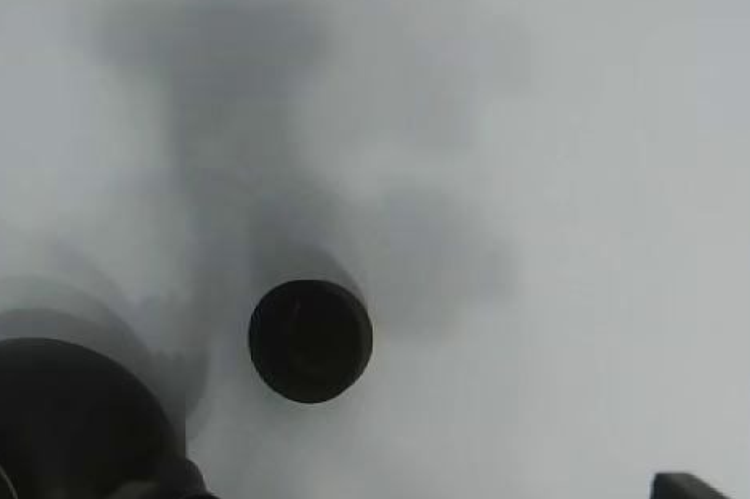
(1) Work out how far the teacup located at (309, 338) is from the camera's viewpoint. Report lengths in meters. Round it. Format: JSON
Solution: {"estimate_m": 0.32}
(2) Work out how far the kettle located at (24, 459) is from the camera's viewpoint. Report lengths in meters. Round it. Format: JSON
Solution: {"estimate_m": 0.28}
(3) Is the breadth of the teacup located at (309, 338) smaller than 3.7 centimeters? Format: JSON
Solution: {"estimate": false}
